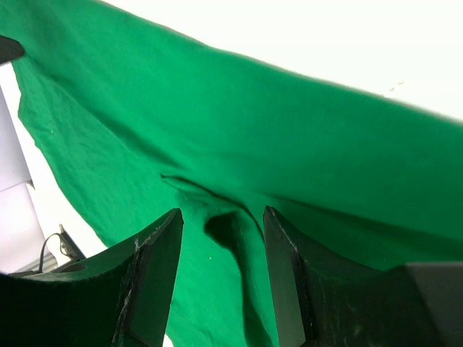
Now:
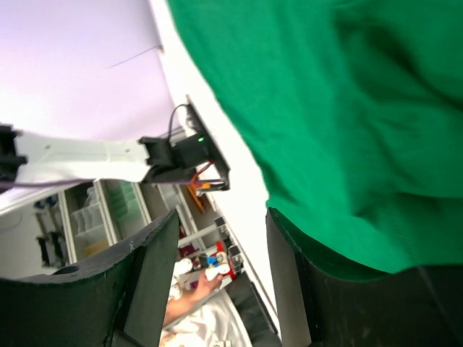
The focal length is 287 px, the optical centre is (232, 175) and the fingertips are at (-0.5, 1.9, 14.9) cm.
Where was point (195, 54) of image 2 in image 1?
[76, 202]
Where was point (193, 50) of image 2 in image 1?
[74, 199]
